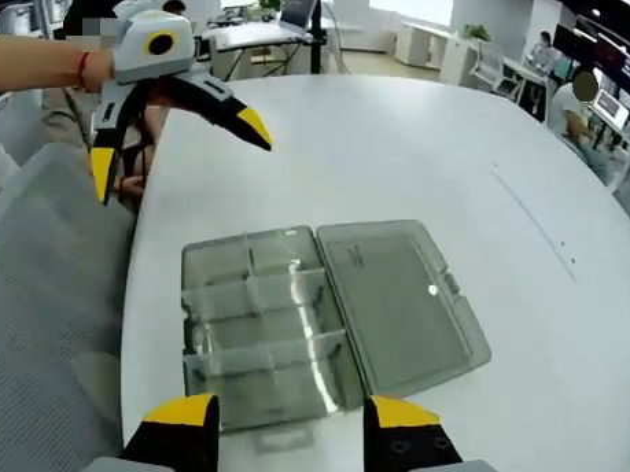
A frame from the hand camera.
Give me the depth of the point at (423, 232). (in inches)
About 11.2 inches.
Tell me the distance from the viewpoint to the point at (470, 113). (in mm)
About 650 millimetres.
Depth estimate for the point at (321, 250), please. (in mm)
About 245 millimetres.
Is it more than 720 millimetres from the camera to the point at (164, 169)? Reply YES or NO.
NO.
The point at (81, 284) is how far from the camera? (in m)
About 0.219 metres.
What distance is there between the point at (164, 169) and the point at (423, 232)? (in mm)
About 373 millimetres.
